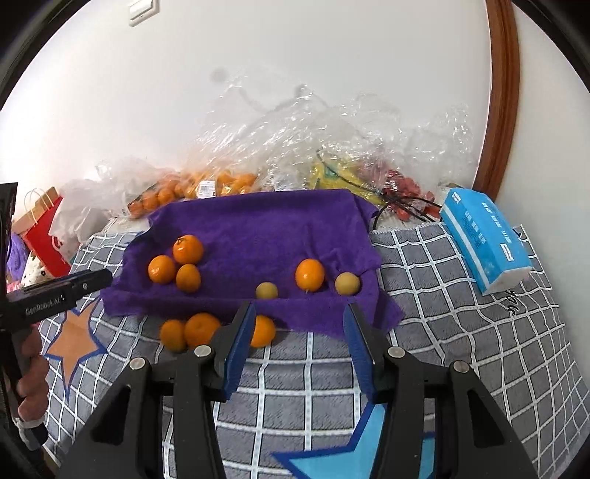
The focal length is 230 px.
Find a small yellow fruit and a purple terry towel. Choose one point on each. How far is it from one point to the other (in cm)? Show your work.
Small yellow fruit: at (347, 283), depth ≈ 23.3 cm
Purple terry towel: at (254, 237), depth ≈ 33.4 cm
Offset in the image plane ≈ 12.8 cm
Depth offset = 33.4 - 23.3 = 10.1 cm
Total distance = √(offset in the image plane² + depth offset²) = √(12.8² + 10.1²) = 16.3 cm
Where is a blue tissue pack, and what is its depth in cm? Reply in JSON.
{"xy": [464, 205], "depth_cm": 25.3}
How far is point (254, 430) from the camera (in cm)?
15.1
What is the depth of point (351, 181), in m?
0.361
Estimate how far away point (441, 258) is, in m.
0.267
